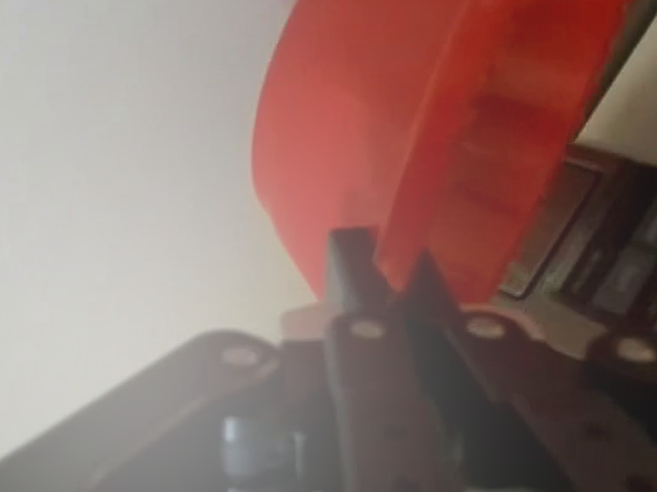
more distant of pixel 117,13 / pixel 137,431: pixel 117,13
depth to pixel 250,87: 0.287 m
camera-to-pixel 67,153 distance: 0.242 m
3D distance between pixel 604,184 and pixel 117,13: 0.216 m
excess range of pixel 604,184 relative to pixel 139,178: 0.109 m
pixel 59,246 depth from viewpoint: 0.251 m
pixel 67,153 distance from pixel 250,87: 0.069 m
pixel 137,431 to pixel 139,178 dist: 0.169 m
